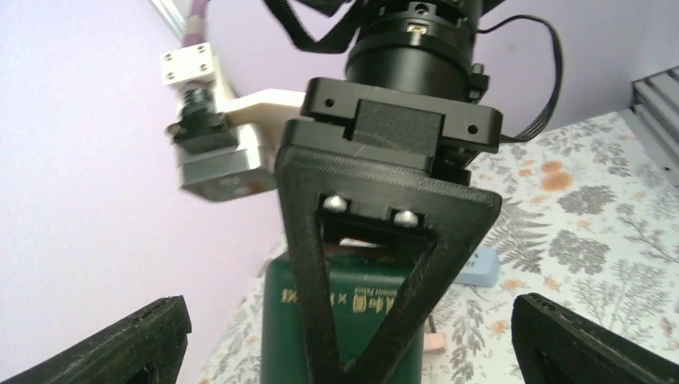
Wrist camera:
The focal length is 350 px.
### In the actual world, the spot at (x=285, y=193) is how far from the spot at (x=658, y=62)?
28.9 inches

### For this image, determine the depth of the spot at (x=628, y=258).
14.4 inches

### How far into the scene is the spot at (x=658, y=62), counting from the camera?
22.0 inches

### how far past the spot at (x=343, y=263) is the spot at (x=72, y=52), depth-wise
17.0 inches

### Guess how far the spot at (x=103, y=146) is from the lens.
21.9 inches

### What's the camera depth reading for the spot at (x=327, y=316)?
4.0 inches

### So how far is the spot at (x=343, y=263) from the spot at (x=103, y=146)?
23.2 inches

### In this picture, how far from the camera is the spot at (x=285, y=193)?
3.9 inches

